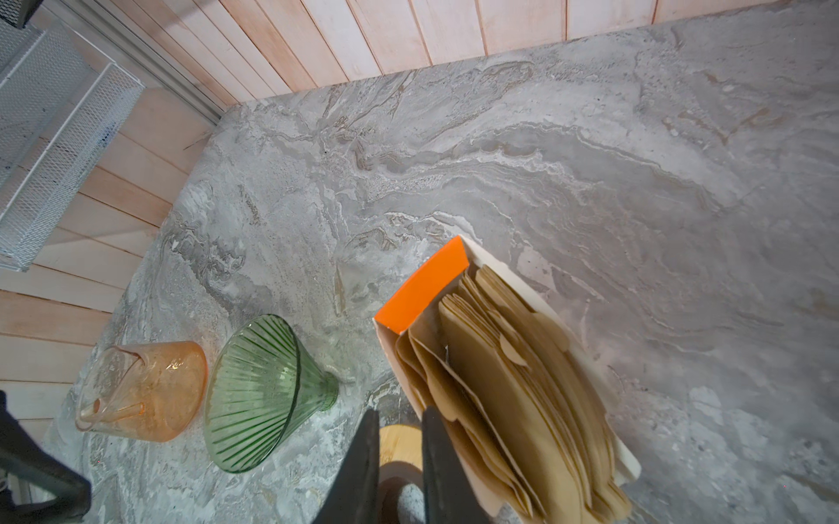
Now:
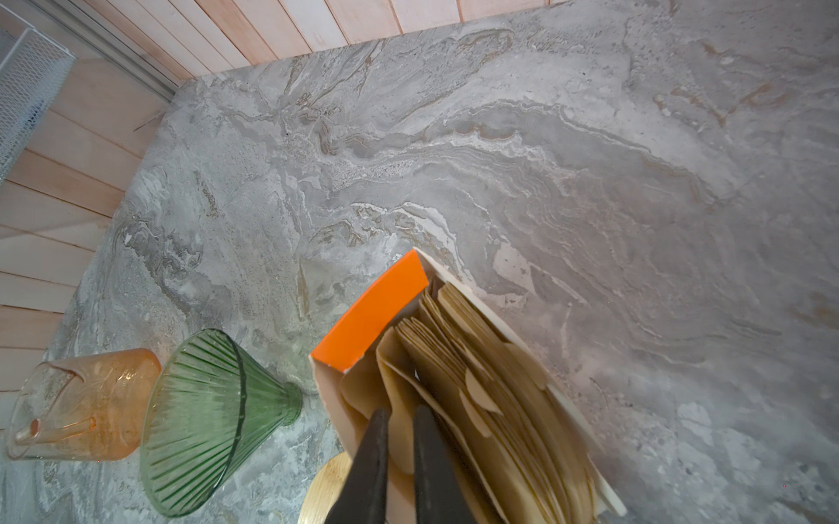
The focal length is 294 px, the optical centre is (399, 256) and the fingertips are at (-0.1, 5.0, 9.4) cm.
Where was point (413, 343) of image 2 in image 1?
[455, 314]
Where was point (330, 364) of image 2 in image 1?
[389, 326]
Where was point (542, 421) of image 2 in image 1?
[564, 379]
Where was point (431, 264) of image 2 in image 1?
[472, 249]
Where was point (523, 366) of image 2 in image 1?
[548, 332]
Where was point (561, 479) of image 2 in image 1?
[583, 437]
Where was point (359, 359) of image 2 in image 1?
[412, 324]
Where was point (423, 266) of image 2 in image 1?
[465, 250]
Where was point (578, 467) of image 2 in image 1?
[598, 425]
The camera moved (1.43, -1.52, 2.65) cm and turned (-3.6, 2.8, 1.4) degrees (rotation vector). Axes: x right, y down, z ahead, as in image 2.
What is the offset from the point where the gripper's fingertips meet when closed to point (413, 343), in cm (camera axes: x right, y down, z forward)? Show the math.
Match in image 1: (455, 314)
Lens distortion: small
Corrected for the turn = (455, 314) rotated by (3.6, -2.8, -1.4) degrees = (441, 293)
Parallax in y = 293 - 343 = -50 px
Pixels from centre = 293 - 256 = 37 px
Depth = (focal length · move down - pixels from centre · move ahead) / parallax = (294 · (-1.52) - 37 · 2.65) / (-50) = (-446.88 - 98.05) / (-50) = -544.93 / (-50) = 10.9 cm
Right of the camera ≈ 0.5 cm
Down from the camera ≈ 3.0 cm
Offset = (right, down, depth) - fingertips = (0.5, 3.0, 10.9) - (-0.1, 5.0, 9.4) = (0.6, -2.0, 1.5) cm
Between the fingers? no
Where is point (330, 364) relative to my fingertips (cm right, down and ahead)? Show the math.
Match in image 1: (389, 326)
Lens distortion: small
Corrected for the turn = (389, 326) rotated by (3.6, -2.8, -1.4) degrees = (376, 307)
Parallax in y = 307 - 364 = -57 px
Pixels from centre = 307 - 256 = 51 px
Depth = (focal length · move down - pixels from centre · move ahead) / parallax = (294 · (-1.52) - 51 · 2.65) / (-57) = (-446.88 - 135.15) / (-57) = -582.03 / (-57) = 10.2 cm
Right of the camera ≈ -2.4 cm
Down from the camera ≈ 3.5 cm
Offset = (right, down, depth) - fingertips = (-2.4, 3.5, 10.2) - (-0.1, 5.0, 9.4) = (-2.3, -1.5, 0.8) cm
Between the fingers? maybe
